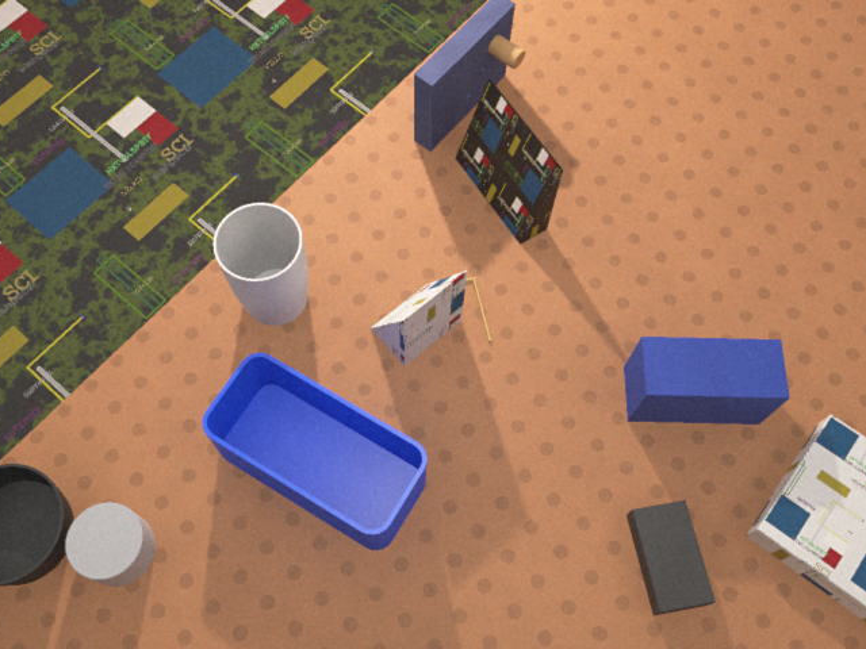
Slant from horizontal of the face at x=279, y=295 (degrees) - 88°
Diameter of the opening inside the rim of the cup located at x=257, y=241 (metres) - 0.069 m
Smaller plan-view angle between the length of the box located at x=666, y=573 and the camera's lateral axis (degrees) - 79°
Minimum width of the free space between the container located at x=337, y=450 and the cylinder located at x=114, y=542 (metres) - 0.082 m
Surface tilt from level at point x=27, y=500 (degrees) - 0°
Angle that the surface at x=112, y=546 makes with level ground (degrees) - 0°
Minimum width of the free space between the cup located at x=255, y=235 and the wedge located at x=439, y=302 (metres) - 0.064 m
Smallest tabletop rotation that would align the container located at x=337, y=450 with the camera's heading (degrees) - 62°
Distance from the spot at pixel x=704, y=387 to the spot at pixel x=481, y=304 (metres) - 0.215 m
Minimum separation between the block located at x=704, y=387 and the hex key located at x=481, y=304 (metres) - 0.121 m
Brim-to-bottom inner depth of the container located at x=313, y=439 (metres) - 0.068 m
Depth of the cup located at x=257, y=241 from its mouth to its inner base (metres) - 0.107 m
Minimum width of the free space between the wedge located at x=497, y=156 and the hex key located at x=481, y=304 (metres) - 0.056 m
